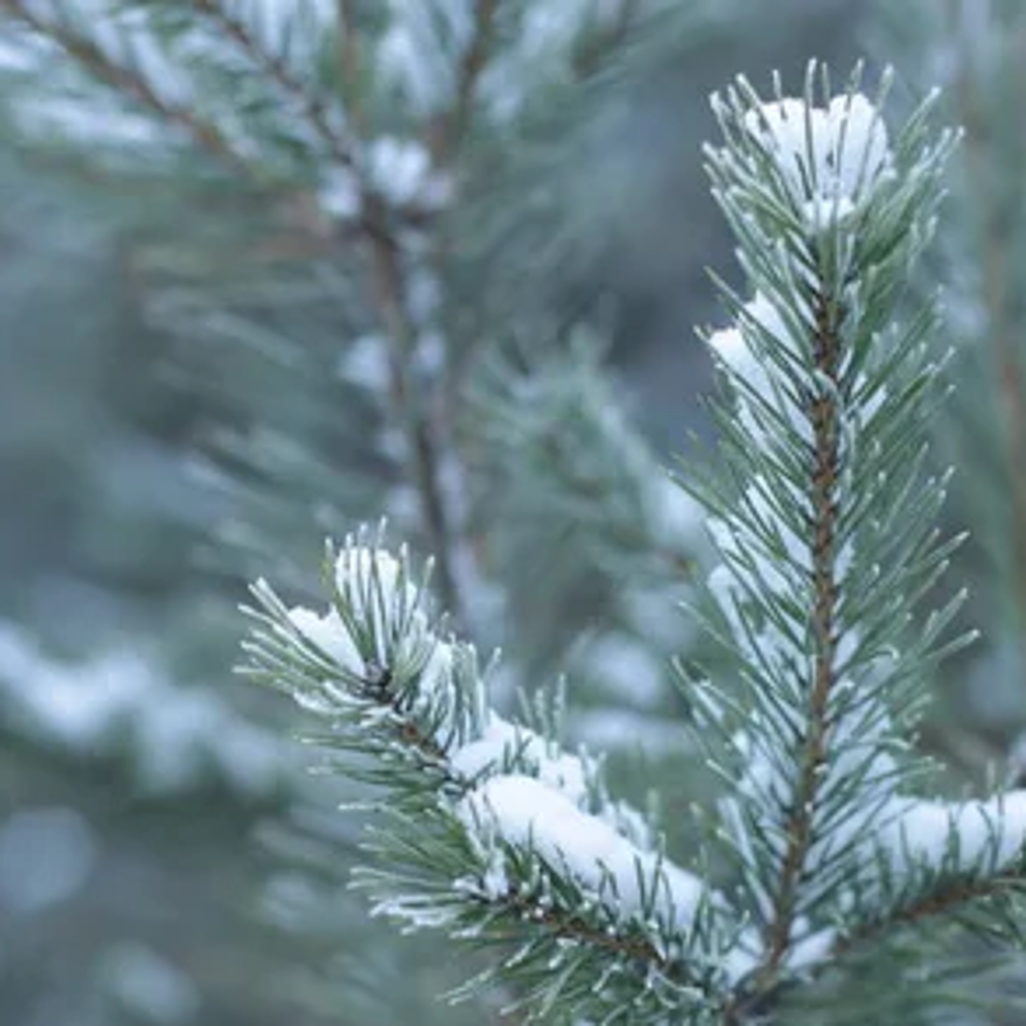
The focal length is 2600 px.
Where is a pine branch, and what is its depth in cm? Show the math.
Pixel: (817, 635)
Endpoints: (782, 964), (838, 299)
Size in the image = sqrt((838 - 782)^2 + (964 - 299)^2) = 667 px
True size: about 14.6 cm
Distance = focal length * true size / size in the image = 2600 * 14.6 / 667 = 56.9 cm
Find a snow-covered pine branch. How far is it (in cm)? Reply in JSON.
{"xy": [765, 733], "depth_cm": 57.2}
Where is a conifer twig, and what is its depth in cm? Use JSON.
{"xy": [1010, 414], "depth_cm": 77.9}
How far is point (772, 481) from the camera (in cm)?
54.6
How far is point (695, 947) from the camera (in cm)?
57.1
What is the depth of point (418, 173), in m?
0.723
